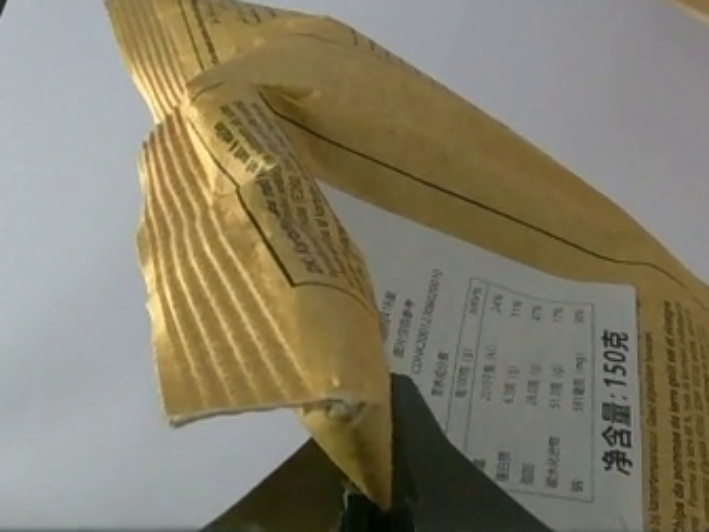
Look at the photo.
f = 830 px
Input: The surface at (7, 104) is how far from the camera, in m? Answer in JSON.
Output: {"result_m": 0.777}
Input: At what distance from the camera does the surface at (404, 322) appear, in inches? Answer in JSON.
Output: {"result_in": 6.4}
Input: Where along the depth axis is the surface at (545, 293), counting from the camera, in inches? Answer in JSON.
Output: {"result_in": 7.0}
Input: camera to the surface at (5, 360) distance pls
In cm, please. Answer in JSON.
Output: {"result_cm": 79.5}
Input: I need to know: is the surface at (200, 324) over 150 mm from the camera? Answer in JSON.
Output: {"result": false}
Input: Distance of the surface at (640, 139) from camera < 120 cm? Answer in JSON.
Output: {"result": true}
